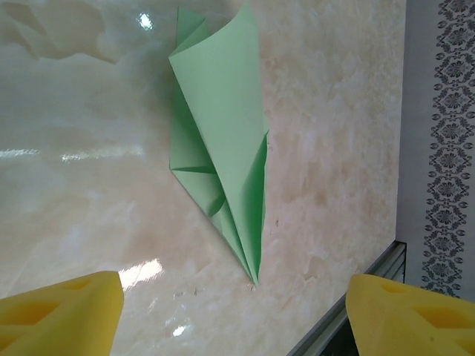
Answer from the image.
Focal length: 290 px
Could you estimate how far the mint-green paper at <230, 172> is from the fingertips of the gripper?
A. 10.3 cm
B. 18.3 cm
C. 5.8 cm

A.

